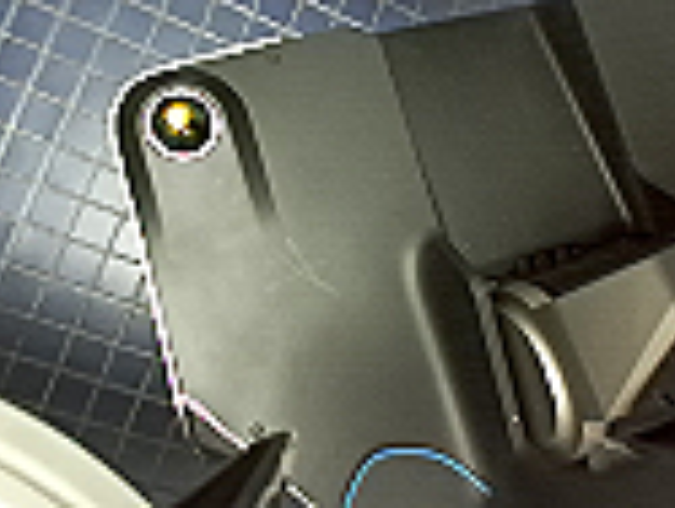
the floor seen at <8, 202> depth (cm) = 58.4
range offset pixel <13, 105> behind pixel <332, 105> (cm) = 19.9
lens-to-pixel <553, 159> distance (cm) = 44.0
distance from pixel <13, 105> to the floor seen at <8, 202> (cm) = 11.6
pixel <515, 278> distance from lens (cm) = 41.3
pixel <256, 278> depth (cm) = 36.4
